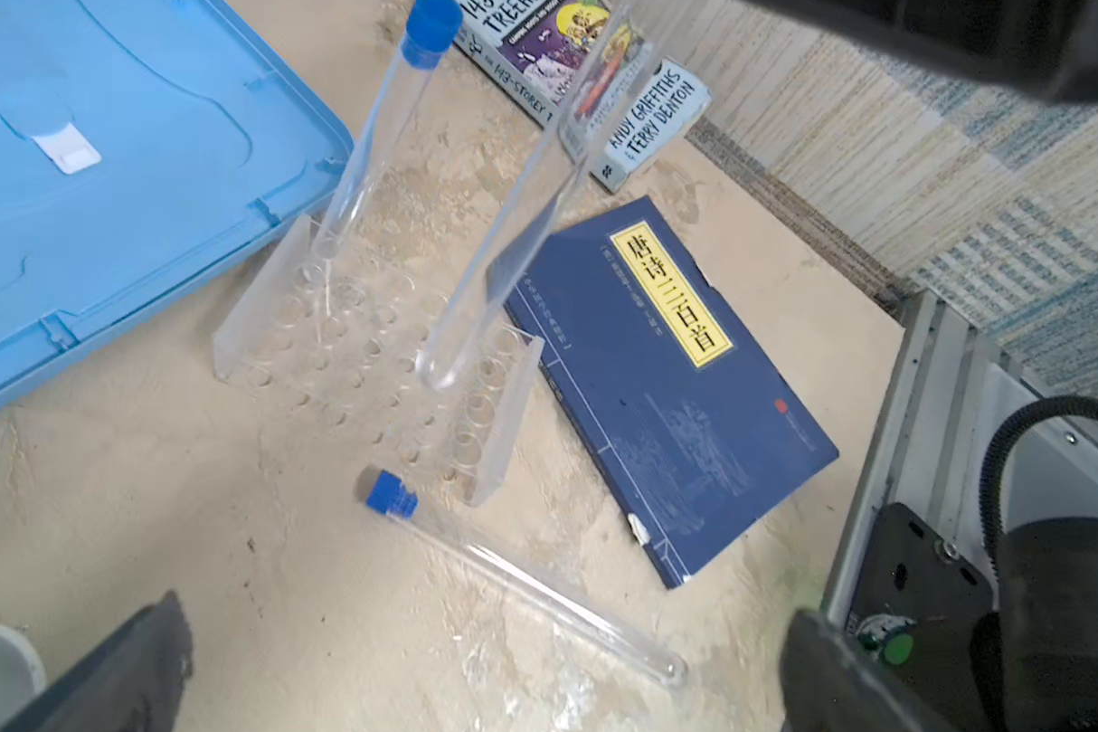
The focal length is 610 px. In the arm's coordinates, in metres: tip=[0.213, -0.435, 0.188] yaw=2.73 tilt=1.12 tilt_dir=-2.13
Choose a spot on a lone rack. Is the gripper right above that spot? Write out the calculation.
Lone rack: pixel (345, 376)
Spot straight below the gripper: (335, 722)
Error right in the image ≈ -0.014 m
Error up in the image ≈ 0.131 m
Image right, in the arm's axes = (cos(yaw), sin(yaw)) = (cos(2.73), sin(2.73)) = (-0.916, 0.400)
Image up, in the arm's axes = (-sin(yaw), cos(yaw)) = (-0.400, -0.916)
Move = error right × image right + error up × image up = -0.014 × (-0.916, 0.400) + 0.131 × (-0.400, -0.916) = (-0.040, -0.126) m
New position = tip + move = (0.213, -0.435) + (-0.040, -0.126) = (0.173, -0.561) m
Length of the move = √((-0.040)² + (-0.126)²) = 0.132 m
Lined up (within 0.02 m)? 0.132 ≥ 0.02, so no
